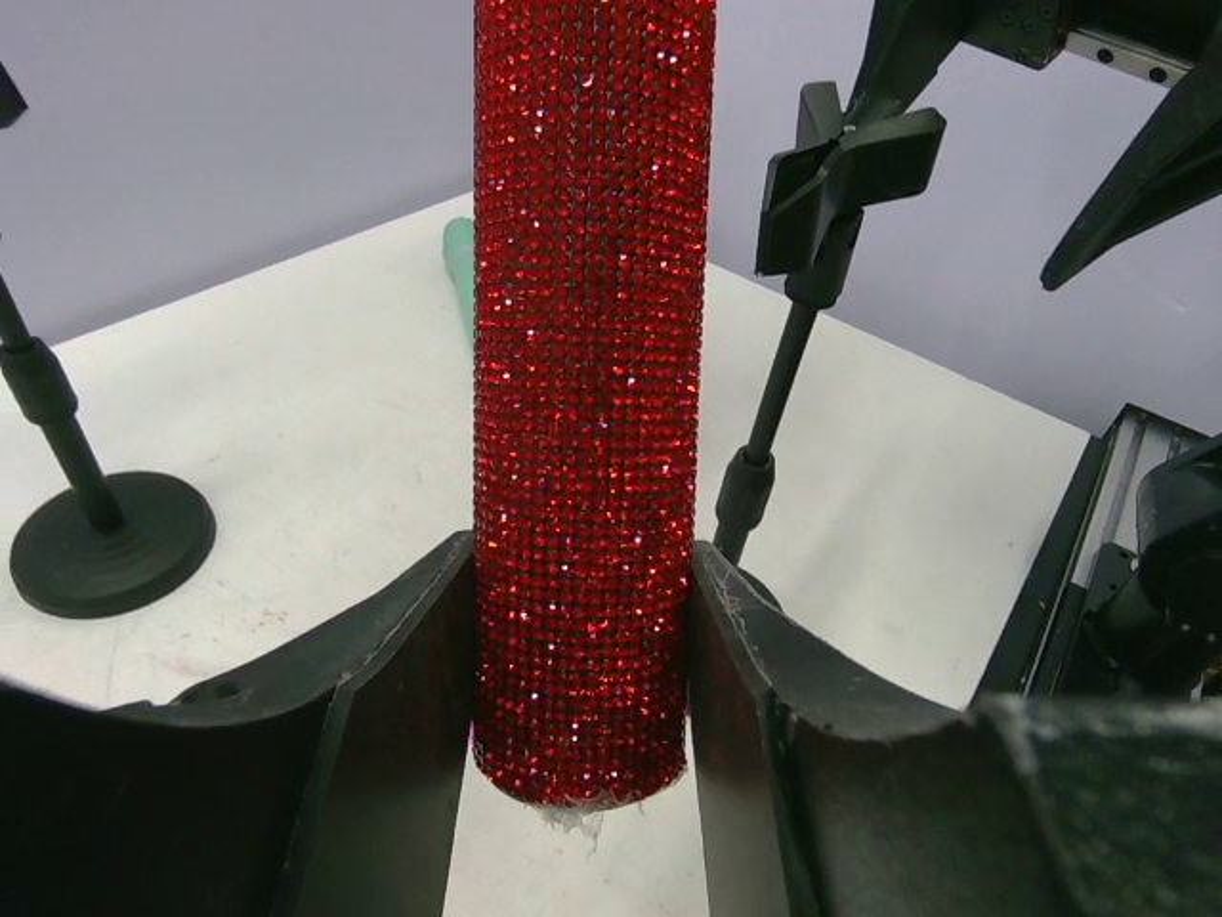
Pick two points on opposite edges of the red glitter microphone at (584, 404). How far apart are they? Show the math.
True size: about 3.4 cm
Edges: (476, 404), (695, 404)
Size in the image = 695 - 476 = 219 px
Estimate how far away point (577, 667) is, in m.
0.112
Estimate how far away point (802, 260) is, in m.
0.244
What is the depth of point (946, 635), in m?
0.484
